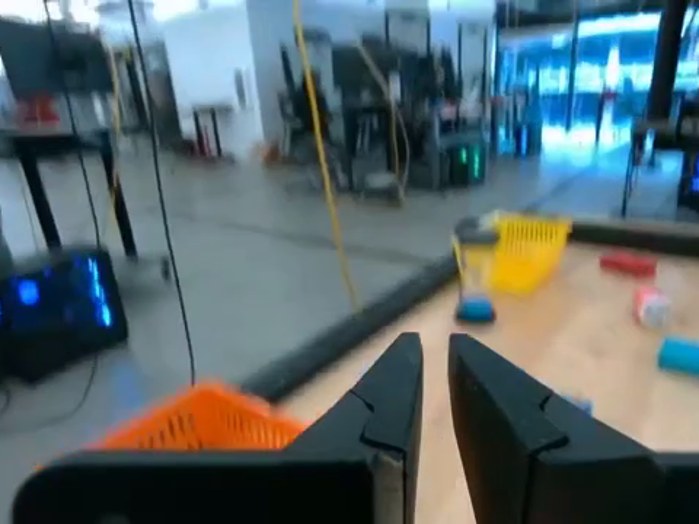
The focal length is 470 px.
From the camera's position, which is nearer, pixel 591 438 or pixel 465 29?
pixel 591 438

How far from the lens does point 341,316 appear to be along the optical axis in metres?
2.35

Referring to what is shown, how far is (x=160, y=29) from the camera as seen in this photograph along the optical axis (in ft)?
18.80

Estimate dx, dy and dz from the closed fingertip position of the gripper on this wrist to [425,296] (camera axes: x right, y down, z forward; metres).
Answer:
(0.074, 0.021, 0.459)

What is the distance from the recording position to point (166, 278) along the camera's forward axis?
3.06 meters

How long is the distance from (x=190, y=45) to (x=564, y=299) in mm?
6153

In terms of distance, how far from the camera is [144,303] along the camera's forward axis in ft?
8.97

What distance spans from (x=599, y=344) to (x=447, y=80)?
4.69 meters

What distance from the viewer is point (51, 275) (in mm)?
2100

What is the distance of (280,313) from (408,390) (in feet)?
7.91

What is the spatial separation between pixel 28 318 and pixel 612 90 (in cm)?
483.7

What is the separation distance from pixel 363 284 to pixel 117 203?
1.69 m

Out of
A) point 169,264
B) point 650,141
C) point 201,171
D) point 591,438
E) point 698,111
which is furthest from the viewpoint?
point 201,171

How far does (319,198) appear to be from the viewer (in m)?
4.88

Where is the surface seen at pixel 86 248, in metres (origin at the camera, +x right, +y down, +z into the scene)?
(-1.185, -0.062, 2.237)

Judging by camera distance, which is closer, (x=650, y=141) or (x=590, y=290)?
(x=590, y=290)

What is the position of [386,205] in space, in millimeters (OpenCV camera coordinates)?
(357, -522, 4407)

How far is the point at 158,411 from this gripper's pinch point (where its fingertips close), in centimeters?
25.9

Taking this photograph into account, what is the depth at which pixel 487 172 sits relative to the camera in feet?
16.41

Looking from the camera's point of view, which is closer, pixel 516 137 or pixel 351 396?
pixel 351 396

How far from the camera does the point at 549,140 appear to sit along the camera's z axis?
4.66 metres

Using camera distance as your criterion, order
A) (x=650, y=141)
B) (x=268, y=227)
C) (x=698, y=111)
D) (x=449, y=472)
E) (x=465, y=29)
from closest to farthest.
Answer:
(x=449, y=472), (x=698, y=111), (x=650, y=141), (x=268, y=227), (x=465, y=29)

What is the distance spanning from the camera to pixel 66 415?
5.909 ft

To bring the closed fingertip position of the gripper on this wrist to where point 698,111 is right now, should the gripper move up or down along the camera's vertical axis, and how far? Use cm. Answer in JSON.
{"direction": "up", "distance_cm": 19.5}

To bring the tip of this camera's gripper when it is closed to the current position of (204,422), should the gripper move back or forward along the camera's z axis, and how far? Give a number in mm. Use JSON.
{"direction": "forward", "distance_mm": 223}

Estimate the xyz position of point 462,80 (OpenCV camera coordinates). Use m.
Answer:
(1.141, -1.822, 4.668)

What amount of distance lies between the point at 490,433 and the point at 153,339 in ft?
8.02
